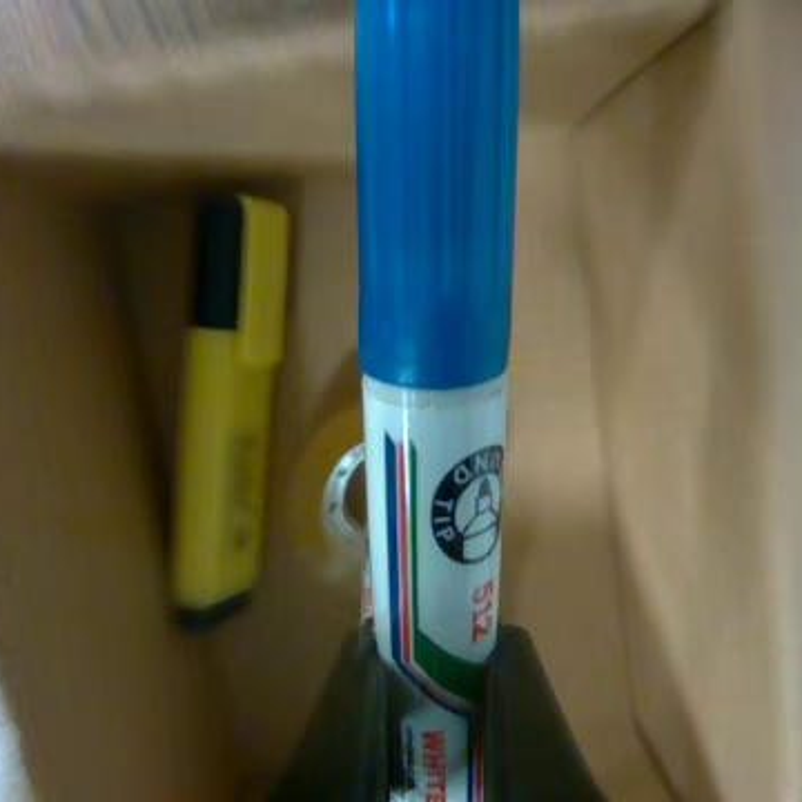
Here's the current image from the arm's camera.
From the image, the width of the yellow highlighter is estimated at 2.4 centimeters.
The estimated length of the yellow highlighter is 12.0 centimeters.
